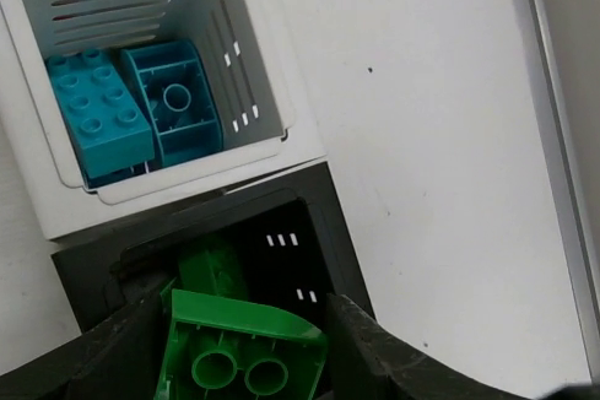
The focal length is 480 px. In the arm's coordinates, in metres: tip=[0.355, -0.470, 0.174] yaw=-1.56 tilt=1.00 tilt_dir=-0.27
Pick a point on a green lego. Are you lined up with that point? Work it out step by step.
Green lego: pixel (242, 361)
Going straight down, the gripper lands at: (242, 304)
Gap right in the image ~ -0.003 m
Gap up in the image ~ -0.016 m
Image right, in the arm's axes = (cos(yaw), sin(yaw)) = (cos(-1.56), sin(-1.56)) = (0.011, -1.000)
Image up, in the arm's axes = (-sin(yaw), cos(yaw)) = (1.000, 0.011)
Move = gap right * image right + gap up * image up = -0.003 * (0.011, -1.000) + (-0.016) * (1.000, 0.011) = (-0.016, 0.003) m
Target = tip + move = (0.355, -0.470) + (-0.016, 0.003) = (0.339, -0.467) m
Distance to move = sqrt((-0.016)**2 + 0.003**2) = 0.016 m
Lined up (within 0.02 m)? 0.016 < 0.02, so yes
